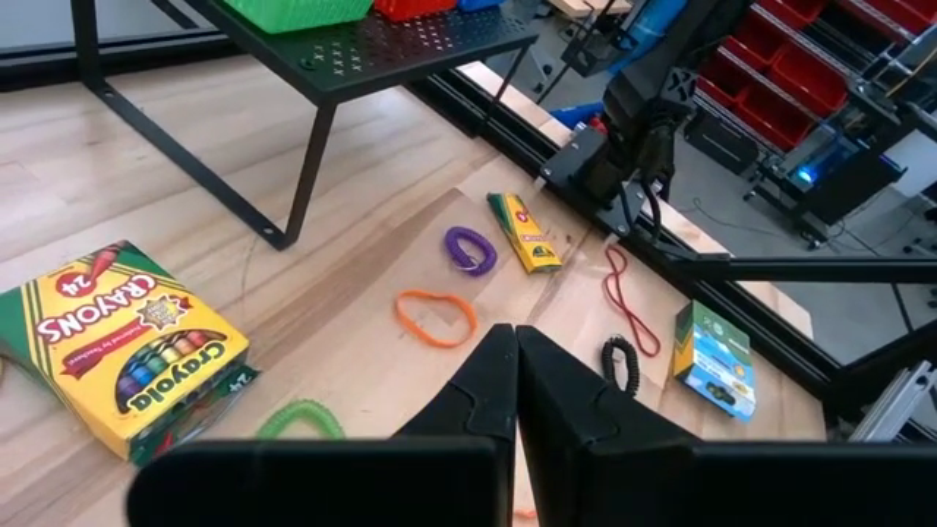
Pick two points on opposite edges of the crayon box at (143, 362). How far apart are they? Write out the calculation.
Real size ≈ 11.0 cm
Edge pixels: (43, 275), (210, 420)
Size in pixels = √((210 - 43)² + (420 - 275)²) = 221 px
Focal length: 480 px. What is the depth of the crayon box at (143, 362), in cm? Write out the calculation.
Distance from the camera = focal length · real size / size in pixels = 480 · 11.0 / 221 = 23.9 cm
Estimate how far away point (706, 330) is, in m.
0.48
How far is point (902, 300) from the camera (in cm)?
305.0
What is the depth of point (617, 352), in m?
0.43
